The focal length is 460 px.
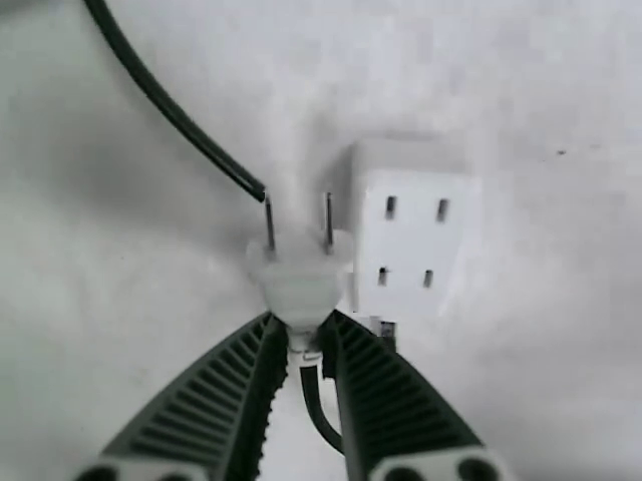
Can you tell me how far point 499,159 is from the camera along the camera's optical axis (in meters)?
0.12

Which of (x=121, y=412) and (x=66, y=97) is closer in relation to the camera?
(x=66, y=97)

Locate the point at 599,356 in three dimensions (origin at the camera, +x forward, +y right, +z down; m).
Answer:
(0.157, 0.099, 0.041)

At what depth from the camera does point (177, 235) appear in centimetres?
13.4

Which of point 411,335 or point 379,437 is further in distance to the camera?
point 411,335

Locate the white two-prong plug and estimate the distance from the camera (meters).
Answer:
(298, 270), 0.114 meters

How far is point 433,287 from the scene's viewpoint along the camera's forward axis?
0.13 meters

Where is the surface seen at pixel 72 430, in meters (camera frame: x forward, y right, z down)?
(0.218, -0.115, 0.093)

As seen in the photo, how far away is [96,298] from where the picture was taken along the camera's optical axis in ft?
0.51

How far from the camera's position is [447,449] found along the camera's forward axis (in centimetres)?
8.1

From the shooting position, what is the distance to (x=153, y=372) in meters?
0.18

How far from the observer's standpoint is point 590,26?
9.7 cm

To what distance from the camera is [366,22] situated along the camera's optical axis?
0.10 m

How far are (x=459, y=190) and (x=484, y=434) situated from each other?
5.49 inches

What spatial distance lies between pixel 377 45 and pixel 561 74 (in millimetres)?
42

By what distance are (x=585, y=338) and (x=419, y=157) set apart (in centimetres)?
9.1

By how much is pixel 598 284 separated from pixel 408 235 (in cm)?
6.2

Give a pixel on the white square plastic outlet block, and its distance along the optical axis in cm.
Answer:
(412, 234), 12.1 cm

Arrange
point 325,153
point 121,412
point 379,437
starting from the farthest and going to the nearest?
point 121,412, point 325,153, point 379,437
